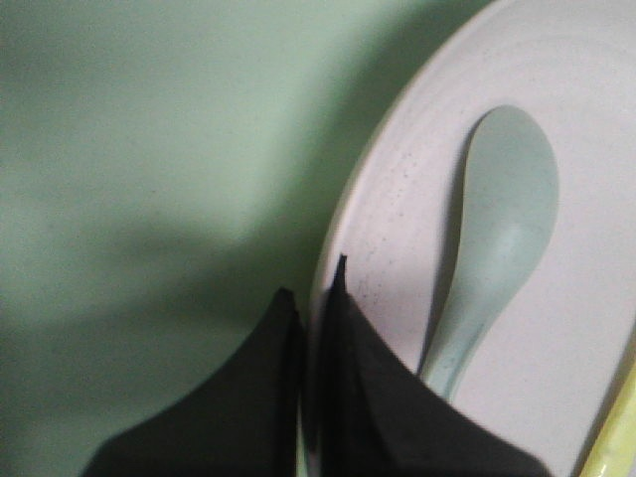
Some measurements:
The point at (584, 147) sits 18 cm from the camera.
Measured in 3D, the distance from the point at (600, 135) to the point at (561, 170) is 2 cm.
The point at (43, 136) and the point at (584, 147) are 18 cm apart.
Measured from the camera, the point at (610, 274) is 20 cm away.
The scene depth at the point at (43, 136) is 11 cm.
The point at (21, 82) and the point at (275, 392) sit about 9 cm from each other.
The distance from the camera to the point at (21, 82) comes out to 11 cm.
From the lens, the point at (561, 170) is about 18 cm away.
